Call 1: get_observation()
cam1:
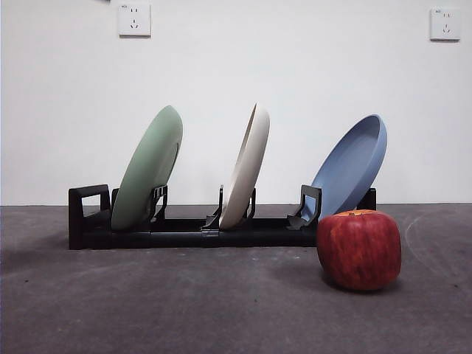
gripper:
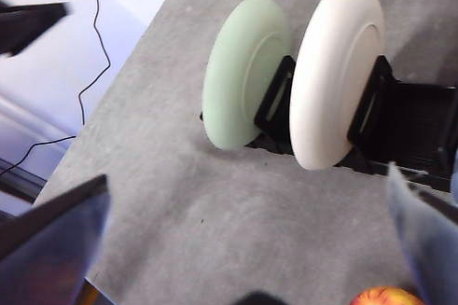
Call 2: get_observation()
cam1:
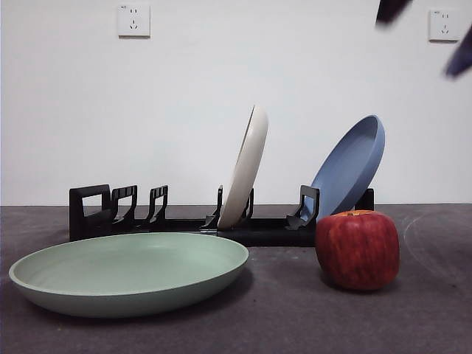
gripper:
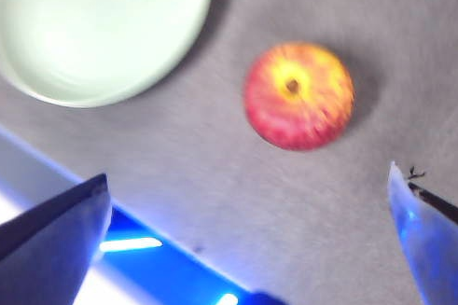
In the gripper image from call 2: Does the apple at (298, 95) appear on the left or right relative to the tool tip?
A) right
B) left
A) right
